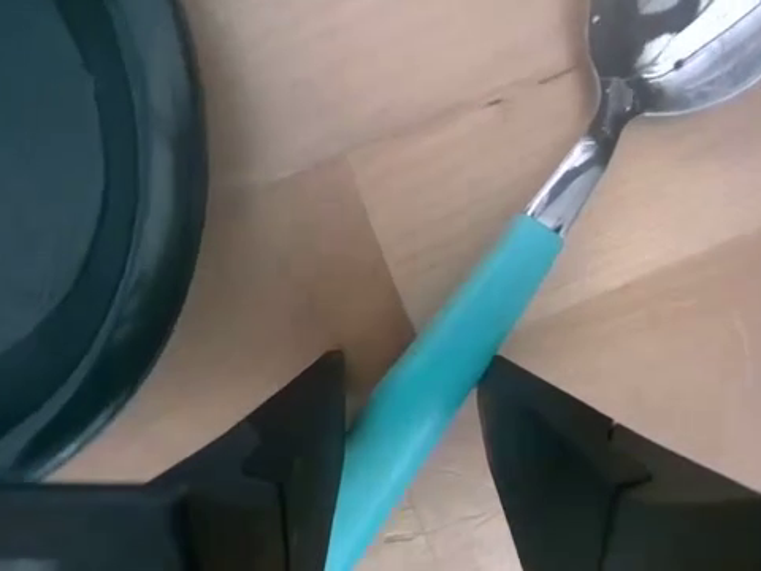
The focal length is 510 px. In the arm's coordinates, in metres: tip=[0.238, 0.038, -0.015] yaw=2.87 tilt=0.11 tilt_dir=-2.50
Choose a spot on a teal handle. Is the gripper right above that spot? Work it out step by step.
Teal handle: pixel (417, 398)
Going straight down, the gripper lands at: (414, 371)
Error right in the picture: about -0.001 m
Error up in the picture: about 0.001 m
Picture right, in the arm's axes = (cos(yaw), sin(yaw)) = (cos(2.87), sin(2.87)) = (-0.963, 0.268)
Picture up, in the arm's axes = (-sin(yaw), cos(yaw)) = (-0.268, -0.963)
Move = error right * picture right + error up * picture up = -0.001 * (-0.963, 0.268) + 0.001 * (-0.268, -0.963) = (0.001, -0.001) m
Target = tip + move = (0.238, 0.038) + (0.001, -0.001) = (0.239, 0.037) m
Length of the move = sqrt(0.001^2 + (-0.001)^2) = 0.001 m
Lined up (within 0.02 m)? 0.001 < 0.02, so yes
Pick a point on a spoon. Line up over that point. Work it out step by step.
Spoon: pixel (680, 49)
Going straight down, the gripper lands at: (414, 371)
Error right in the picture: about 0.046 m
Error up in the picture: about 0.064 m
Picture right, in the arm's axes = (cos(yaw), sin(yaw)) = (cos(2.87), sin(2.87)) = (-0.963, 0.268)
Picture up, in the arm's axes = (-sin(yaw), cos(yaw)) = (-0.268, -0.963)
Move = error right * picture right + error up * picture up = 0.046 * (-0.963, 0.268) + 0.064 * (-0.268, -0.963) = (-0.061, -0.049) m
Target = tip + move = (0.238, 0.038) + (-0.061, -0.049) = (0.177, -0.011) m
Length of the move = sqrt((-0.061)^2 + (-0.049)^2) = 0.078 m
Lined up before the move (within 0.02 m)? 0.078 >= 0.02, so no
